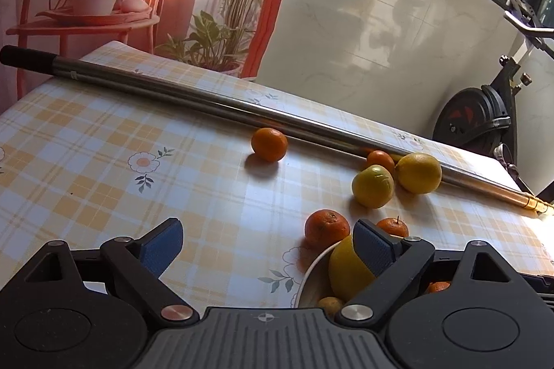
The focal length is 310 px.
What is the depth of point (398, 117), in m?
1.566
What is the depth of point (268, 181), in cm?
31.4
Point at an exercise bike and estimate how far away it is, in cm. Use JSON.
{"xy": [477, 122], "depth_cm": 110.9}
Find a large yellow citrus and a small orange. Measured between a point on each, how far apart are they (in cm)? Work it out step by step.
Large yellow citrus: pixel (350, 275), depth ≈ 19.1 cm
Small orange: pixel (268, 142), depth ≈ 32.6 cm
Offset across the image ≈ 10.9 cm
Depth offset = 32.6 − 19.1 = 13.5 cm
Total distance = √(offset across the image² + depth offset²) = √(10.9² + 13.5²) = 17.4 cm
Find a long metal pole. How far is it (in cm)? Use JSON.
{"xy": [164, 90], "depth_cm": 36.3}
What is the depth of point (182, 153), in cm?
30.9
